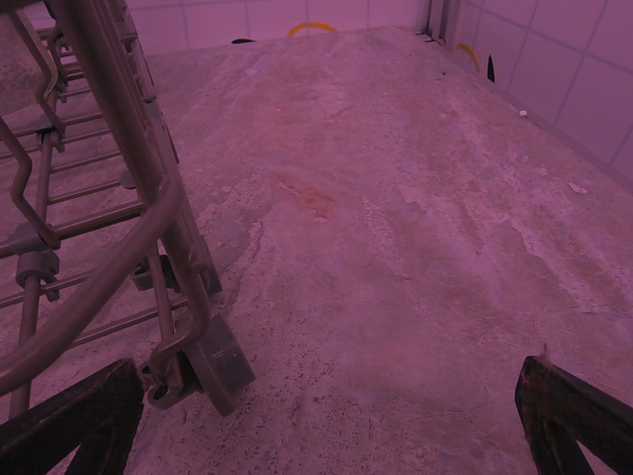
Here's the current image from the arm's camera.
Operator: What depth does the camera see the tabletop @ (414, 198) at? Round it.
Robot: 22 centimetres
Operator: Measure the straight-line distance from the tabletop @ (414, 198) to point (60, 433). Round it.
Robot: 19 centimetres
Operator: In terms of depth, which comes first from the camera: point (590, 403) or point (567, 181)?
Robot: point (590, 403)
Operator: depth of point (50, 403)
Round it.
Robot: 7 centimetres
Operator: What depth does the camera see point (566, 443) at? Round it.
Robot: 8 centimetres
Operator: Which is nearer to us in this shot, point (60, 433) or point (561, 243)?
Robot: point (60, 433)
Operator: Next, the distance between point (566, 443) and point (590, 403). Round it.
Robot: 2 centimetres
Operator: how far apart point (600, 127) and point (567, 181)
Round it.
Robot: 13 centimetres
